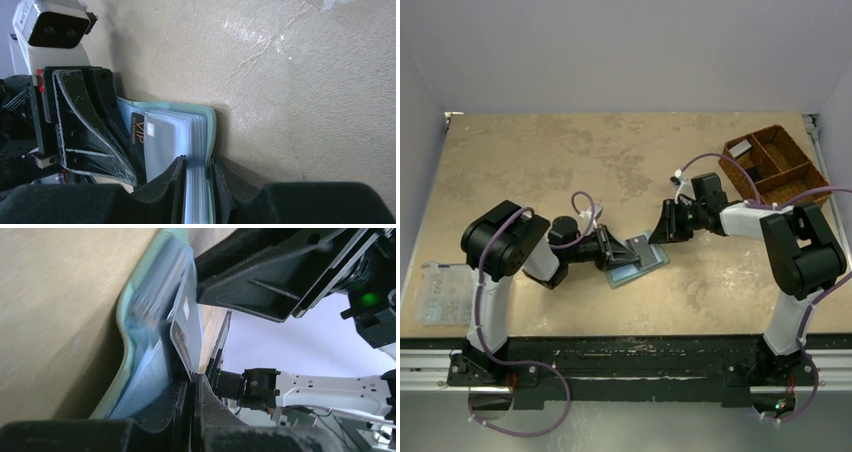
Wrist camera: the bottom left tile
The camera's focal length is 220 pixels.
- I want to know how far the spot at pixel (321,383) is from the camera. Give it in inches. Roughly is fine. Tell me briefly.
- Its depth is about 17 inches.
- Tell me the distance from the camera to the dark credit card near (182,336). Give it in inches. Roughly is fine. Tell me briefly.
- 5 inches.
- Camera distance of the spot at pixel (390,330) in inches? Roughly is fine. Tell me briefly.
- The depth is 9 inches.
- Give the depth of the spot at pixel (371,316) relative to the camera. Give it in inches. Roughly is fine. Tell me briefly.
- The depth is 9 inches.
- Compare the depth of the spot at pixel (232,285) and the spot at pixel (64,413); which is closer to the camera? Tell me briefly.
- Going with the spot at pixel (64,413).
